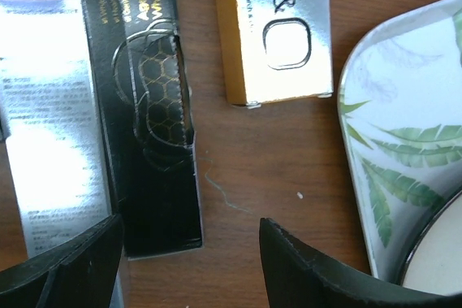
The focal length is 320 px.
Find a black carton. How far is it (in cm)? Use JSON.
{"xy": [131, 12], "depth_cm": 13.1}
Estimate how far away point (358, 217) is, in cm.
22.9
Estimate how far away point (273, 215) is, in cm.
21.8
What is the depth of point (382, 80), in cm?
20.4
